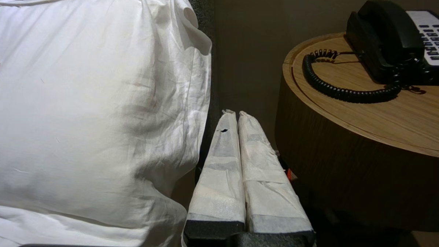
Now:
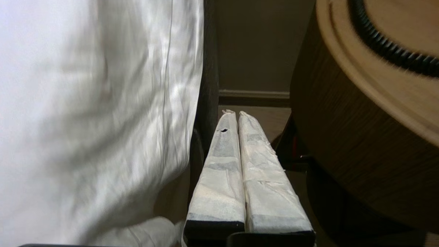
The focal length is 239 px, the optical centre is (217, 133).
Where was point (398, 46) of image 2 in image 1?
[331, 85]
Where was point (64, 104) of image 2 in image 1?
[134, 100]
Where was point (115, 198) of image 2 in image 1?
[154, 158]
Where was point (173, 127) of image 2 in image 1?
[189, 134]
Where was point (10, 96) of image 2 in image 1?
[109, 93]
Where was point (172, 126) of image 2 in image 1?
[188, 133]
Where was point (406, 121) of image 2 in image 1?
[337, 122]
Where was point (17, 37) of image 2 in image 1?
[115, 68]
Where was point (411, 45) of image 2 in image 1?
[342, 86]
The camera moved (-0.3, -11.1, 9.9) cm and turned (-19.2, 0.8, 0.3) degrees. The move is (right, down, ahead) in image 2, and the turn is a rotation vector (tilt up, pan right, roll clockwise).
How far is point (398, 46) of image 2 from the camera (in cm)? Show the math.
Same point in image 1: (331, 85)
Lens distortion: small
Corrected for the turn = (331, 85) rotated by (19.2, -0.8, -0.3) degrees = (342, -8)
Disparity in x = 342 - 398 = -56 px
Pixels from centre = 342 - 217 = 125 px
Depth = (focal length * move right - pixels from centre * move ahead) / disparity = (239 * (-0.3) - 125 * 9.9) / (-56) = (-71.7 - 1237.5) / (-56) = -1309.2 / (-56) = 23.4 cm
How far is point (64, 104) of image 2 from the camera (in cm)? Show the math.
Same point in image 1: (134, 100)
Lens distortion: small
Corrected for the turn = (134, 100) rotated by (19.2, -0.8, -0.3) degrees = (120, 11)
Disparity in y = 11 - 104 = -93 px
Pixels from centre = 11 - 133 = -122 px
Depth = (focal length * move down - pixels from centre * move ahead) / disparity = (239 * (-11.1) - (-122) * 9.9) / (-93) = (-2652.9 - (-1207.8)) / (-93) = -1445.1 / (-93) = 15.5 cm
